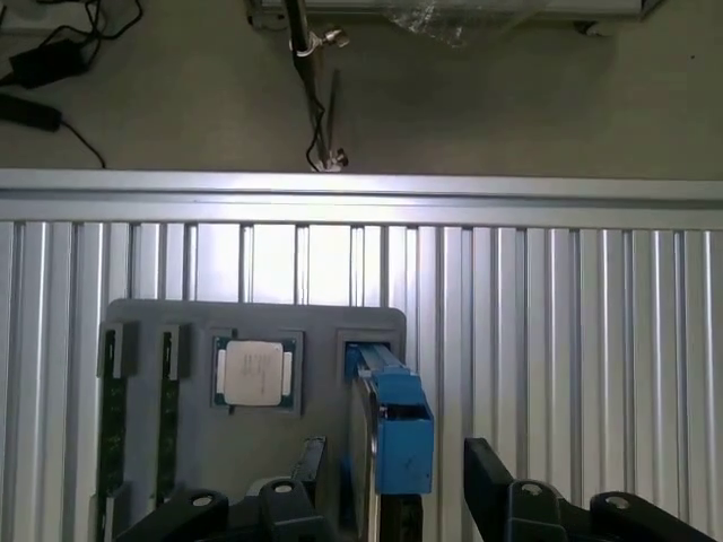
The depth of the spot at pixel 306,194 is 32.0cm.
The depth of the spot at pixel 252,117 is 115.0cm.
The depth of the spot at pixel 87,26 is 111.3cm.
